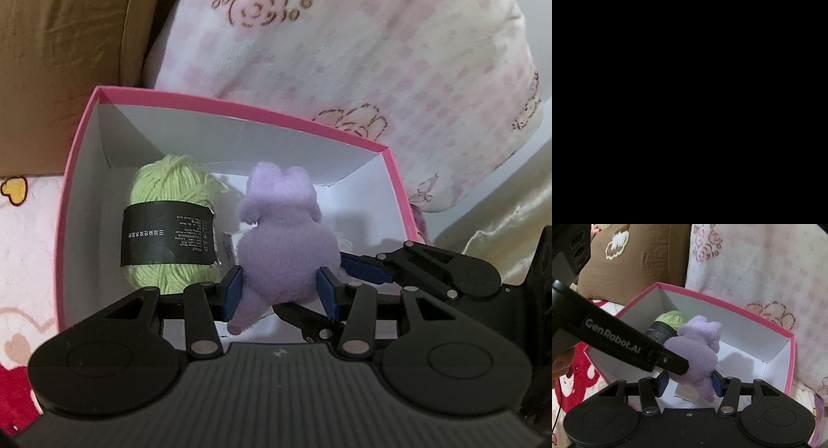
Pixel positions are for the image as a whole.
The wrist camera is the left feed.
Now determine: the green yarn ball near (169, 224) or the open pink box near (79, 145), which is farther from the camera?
The green yarn ball
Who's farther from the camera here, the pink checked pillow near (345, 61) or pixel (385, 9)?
The pink checked pillow near (345, 61)
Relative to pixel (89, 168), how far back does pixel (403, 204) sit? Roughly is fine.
4 inches
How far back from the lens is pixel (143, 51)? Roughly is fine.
6 inches
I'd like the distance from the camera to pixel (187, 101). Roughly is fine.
6 inches
